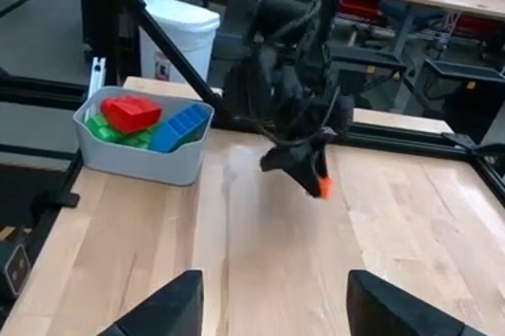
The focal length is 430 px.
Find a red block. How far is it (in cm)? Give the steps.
Position in the image: (132, 111)
Opposite edges: (103, 115), (160, 115)
Span in the image = 160 - 103 = 57 px
True span ≈ 8.6 cm
Depth = focal length · true span / span in the image = 430 · 8.6 / 57 = 64.9 cm
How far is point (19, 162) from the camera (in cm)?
205.9
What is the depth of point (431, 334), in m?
0.071
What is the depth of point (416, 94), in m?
2.592
